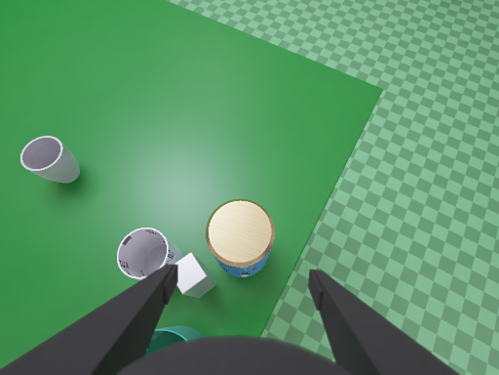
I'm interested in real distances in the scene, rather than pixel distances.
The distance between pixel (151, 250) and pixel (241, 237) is 16cm.
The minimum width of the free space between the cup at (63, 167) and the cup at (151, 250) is 16cm.
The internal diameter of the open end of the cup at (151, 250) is 5cm.
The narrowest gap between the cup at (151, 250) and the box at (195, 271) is 1cm.
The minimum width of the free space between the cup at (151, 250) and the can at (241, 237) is 4cm.
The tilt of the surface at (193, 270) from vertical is 90 degrees.
